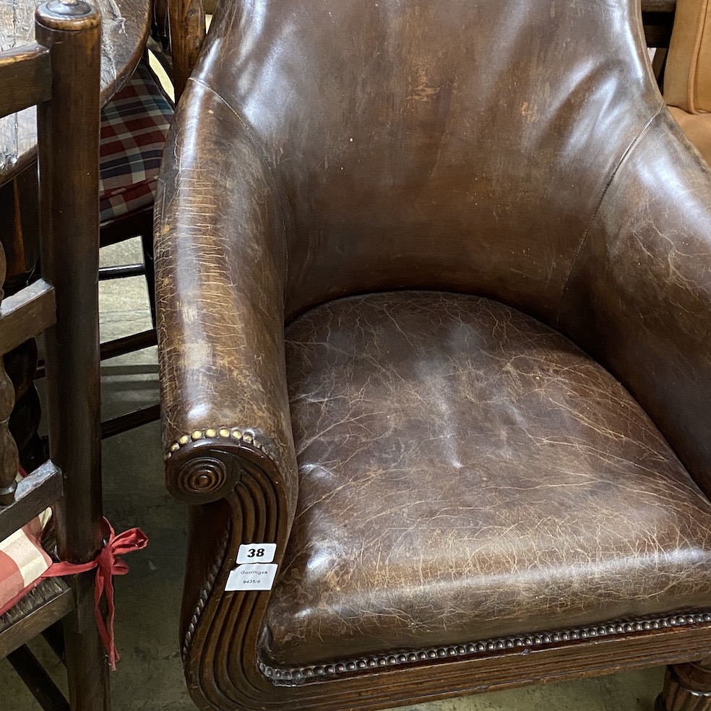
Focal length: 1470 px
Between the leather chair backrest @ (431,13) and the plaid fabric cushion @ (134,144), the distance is 42 centimetres.
